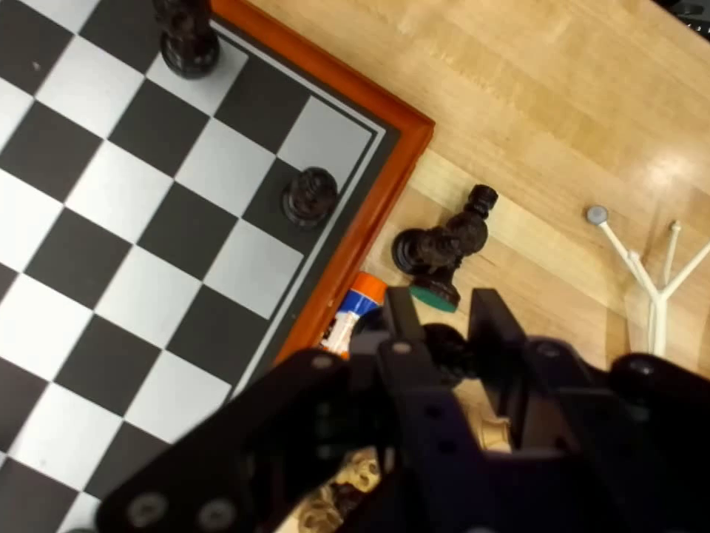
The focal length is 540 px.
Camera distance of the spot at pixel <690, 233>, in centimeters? About 37.1 centimetres
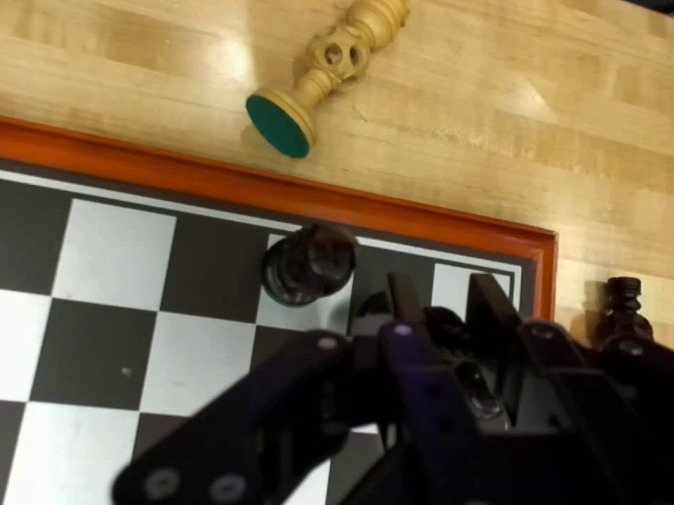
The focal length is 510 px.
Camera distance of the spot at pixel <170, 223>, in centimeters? About 21.7 centimetres
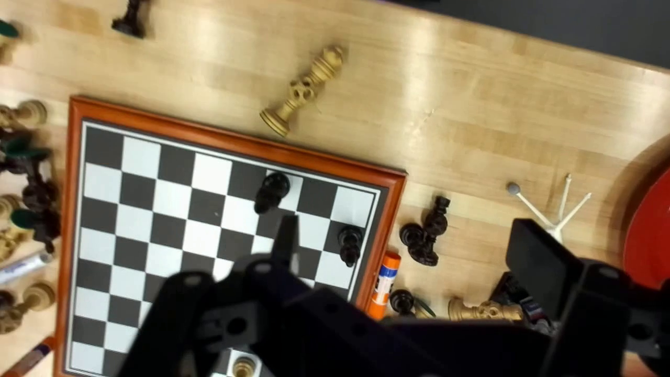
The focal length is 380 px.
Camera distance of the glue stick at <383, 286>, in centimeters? About 44.9 centimetres
